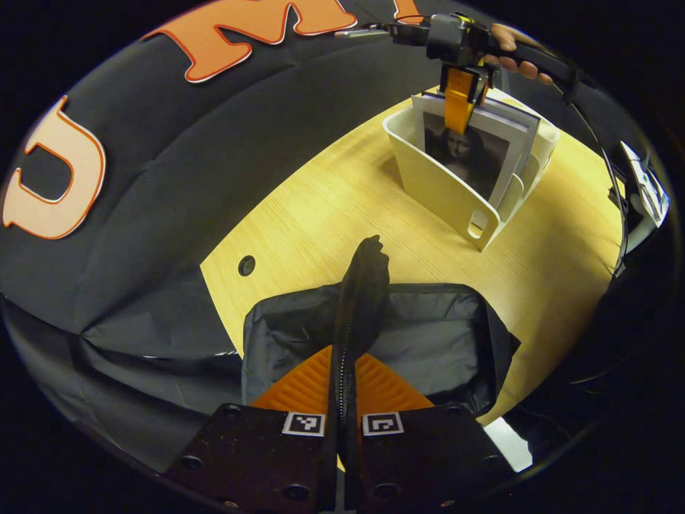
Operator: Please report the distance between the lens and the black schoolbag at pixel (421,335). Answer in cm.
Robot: 32.5 cm
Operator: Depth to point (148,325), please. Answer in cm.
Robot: 55.4 cm
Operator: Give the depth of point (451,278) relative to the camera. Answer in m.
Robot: 0.376 m
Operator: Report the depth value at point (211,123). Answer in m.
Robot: 0.305 m
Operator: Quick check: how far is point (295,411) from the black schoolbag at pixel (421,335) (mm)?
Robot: 299 mm
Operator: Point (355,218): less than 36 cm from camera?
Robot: no
